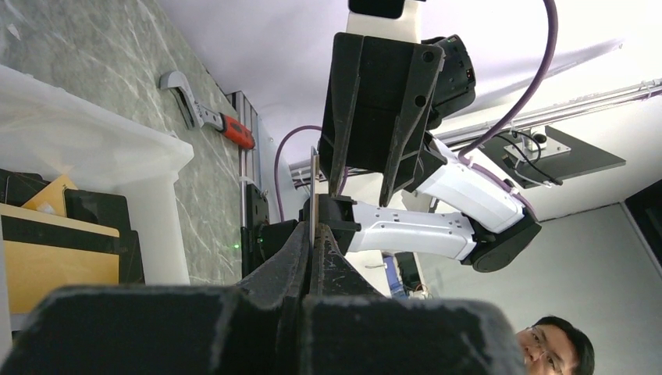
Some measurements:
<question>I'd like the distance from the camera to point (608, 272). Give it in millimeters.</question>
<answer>2461 millimeters</answer>
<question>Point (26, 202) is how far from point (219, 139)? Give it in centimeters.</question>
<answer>31.1 centimeters</answer>
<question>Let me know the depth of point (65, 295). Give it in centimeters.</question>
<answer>3.4 centimeters</answer>
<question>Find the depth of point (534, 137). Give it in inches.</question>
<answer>32.4 inches</answer>
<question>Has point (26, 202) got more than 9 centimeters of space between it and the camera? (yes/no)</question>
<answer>yes</answer>
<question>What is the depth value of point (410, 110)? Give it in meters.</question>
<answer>0.228 meters</answer>
